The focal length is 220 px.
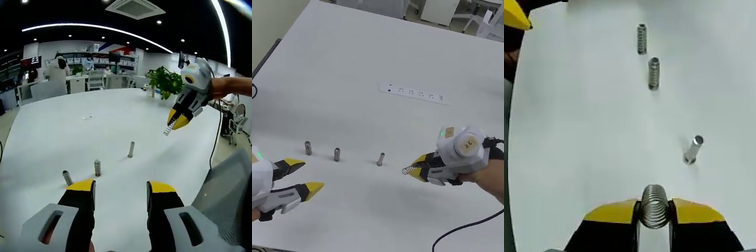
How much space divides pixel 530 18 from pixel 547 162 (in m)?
0.399

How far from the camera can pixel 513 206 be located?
9.96 inches

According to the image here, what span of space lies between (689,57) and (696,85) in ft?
0.213

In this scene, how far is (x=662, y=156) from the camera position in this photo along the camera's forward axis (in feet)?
0.910

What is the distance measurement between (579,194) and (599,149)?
65 millimetres

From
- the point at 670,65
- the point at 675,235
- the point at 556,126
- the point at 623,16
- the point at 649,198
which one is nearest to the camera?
the point at 675,235

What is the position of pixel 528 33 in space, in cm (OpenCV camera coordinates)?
(-24.0, -20.6, 43.7)

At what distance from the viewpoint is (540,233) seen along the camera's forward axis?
0.773 feet

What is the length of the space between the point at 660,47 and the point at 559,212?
317 millimetres

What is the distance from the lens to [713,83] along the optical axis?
331 millimetres

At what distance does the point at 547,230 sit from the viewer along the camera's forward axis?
23.8 cm

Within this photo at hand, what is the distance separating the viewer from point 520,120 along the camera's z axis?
31.9 cm

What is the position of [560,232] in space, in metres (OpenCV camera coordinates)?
(-0.086, 0.131, 0.236)

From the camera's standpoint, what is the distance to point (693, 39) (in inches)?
15.21

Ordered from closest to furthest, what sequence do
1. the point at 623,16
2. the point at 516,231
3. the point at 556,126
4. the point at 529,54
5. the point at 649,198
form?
the point at 649,198 < the point at 516,231 < the point at 556,126 < the point at 529,54 < the point at 623,16

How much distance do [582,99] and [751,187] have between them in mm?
273

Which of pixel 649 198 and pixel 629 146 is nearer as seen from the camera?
pixel 649 198

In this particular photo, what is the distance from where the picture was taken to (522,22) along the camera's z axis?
0.615 feet

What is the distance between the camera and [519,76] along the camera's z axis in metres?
0.370

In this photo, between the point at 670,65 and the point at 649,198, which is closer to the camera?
the point at 649,198

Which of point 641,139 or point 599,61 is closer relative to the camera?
point 641,139

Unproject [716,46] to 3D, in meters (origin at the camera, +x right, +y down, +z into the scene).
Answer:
(0.163, -0.151, 0.375)

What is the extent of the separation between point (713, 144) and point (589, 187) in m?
0.171
